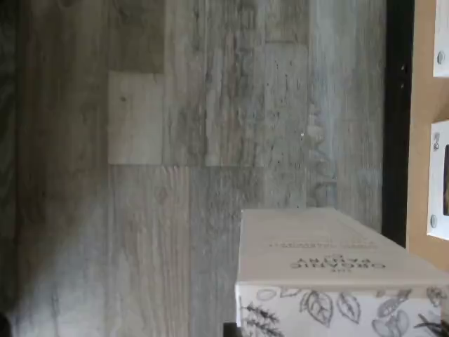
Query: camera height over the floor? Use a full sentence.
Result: The camera is 19.9 inches above the floor.
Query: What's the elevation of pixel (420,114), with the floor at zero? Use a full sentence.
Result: Relative to the floor, the height of pixel (420,114) is 2.7 inches.
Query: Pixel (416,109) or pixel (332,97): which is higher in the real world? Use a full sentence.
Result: The one that's higher is pixel (416,109).
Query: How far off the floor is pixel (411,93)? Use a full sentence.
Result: Relative to the floor, the height of pixel (411,93) is 2.6 inches.
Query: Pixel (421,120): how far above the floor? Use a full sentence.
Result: Relative to the floor, the height of pixel (421,120) is 2.7 inches.
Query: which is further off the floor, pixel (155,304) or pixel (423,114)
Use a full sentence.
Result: The one that's higher is pixel (423,114).
